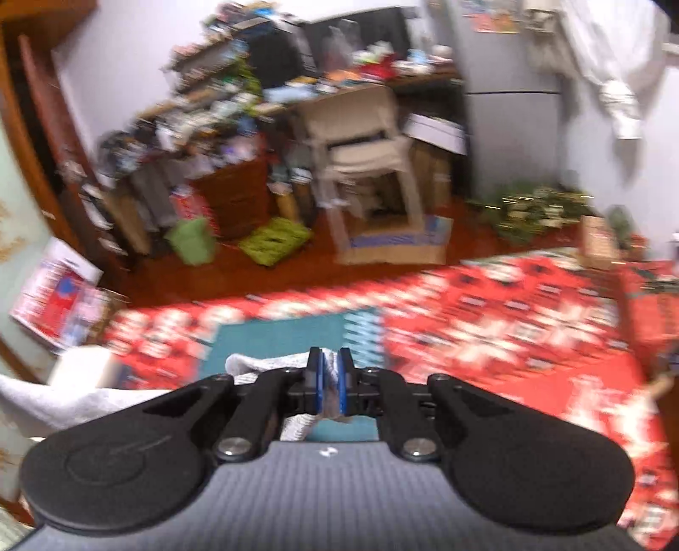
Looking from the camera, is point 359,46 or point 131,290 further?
point 131,290

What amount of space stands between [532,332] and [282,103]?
1.376 metres

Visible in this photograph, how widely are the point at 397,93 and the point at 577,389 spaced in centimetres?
138.3

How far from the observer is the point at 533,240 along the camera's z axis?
119.3cm

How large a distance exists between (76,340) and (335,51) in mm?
1886

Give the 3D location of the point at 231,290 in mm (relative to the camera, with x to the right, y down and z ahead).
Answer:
(-482, 59, 1539)

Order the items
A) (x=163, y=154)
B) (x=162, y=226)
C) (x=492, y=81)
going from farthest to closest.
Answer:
(x=162, y=226)
(x=163, y=154)
(x=492, y=81)

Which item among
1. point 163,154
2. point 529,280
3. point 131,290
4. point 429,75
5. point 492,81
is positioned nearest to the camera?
point 529,280

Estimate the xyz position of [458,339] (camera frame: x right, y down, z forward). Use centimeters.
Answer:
(17.3, 8.0, 38.7)

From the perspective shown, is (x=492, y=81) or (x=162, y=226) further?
(x=162, y=226)

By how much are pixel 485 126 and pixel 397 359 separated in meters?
1.291

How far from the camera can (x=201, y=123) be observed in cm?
150.5

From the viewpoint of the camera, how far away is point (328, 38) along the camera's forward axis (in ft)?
3.923

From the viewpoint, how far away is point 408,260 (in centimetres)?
133.3

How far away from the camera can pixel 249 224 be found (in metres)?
1.849

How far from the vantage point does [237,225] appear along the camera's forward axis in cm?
187.3

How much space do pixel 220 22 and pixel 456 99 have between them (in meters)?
1.403

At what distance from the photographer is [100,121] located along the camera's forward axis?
1799mm

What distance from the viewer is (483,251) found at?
124.9cm

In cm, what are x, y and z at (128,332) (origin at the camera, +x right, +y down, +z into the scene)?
(-45.2, 12.1, 60.7)

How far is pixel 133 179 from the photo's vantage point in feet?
6.457

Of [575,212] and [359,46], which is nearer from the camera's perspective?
[575,212]

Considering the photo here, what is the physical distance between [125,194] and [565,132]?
3.065 m
